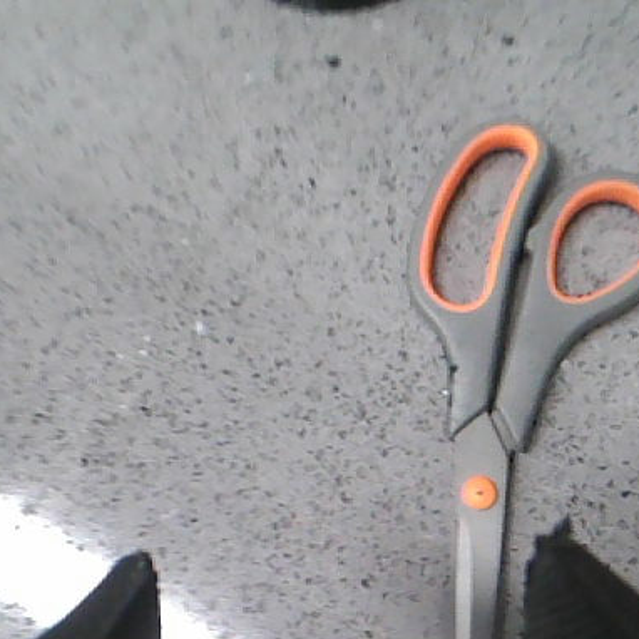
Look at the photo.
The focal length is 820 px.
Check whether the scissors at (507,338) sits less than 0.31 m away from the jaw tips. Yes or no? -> yes
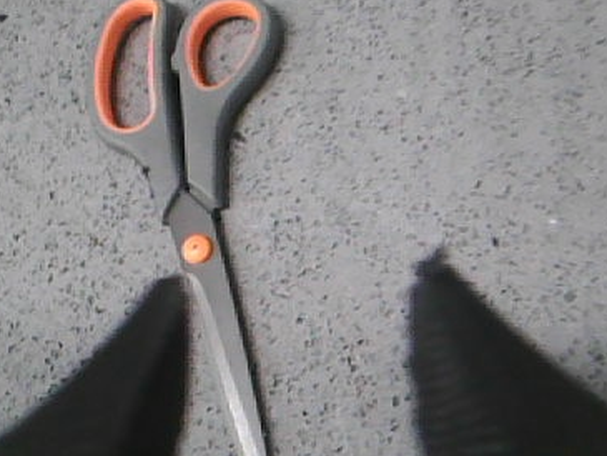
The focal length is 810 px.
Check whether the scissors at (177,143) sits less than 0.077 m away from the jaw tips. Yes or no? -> no
